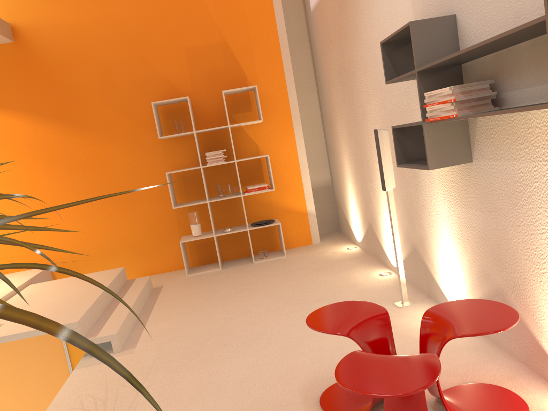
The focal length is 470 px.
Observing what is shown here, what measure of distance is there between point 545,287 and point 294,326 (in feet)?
5.86

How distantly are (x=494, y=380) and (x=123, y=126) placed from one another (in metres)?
4.68

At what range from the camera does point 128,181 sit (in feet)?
18.6

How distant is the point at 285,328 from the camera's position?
3.48 m

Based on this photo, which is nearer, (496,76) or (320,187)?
(496,76)

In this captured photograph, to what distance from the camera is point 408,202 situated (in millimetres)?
3680

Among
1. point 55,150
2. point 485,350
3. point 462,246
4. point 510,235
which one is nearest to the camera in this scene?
point 510,235

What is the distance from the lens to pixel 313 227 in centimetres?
597

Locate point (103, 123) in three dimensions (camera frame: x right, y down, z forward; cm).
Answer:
(-200, -96, 556)

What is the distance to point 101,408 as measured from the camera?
2.77 metres

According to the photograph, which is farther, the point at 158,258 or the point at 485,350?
the point at 158,258

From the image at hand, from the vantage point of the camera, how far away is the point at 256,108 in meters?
5.73

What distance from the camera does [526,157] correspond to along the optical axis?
213 centimetres

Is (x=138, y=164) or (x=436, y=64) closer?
(x=436, y=64)

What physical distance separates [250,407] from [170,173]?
3.69 metres

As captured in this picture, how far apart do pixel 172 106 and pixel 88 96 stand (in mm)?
964

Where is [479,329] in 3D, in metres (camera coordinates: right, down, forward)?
(0.85, 0.51, 1.96)

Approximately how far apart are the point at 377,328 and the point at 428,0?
1.89 metres

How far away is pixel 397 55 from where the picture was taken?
296 cm

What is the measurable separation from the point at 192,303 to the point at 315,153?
2.83 m

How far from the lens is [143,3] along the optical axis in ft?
17.9

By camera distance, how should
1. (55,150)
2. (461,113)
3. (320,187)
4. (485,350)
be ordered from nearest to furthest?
1. (461,113)
2. (485,350)
3. (55,150)
4. (320,187)

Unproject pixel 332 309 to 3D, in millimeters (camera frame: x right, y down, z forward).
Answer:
(302, 539, 2471)
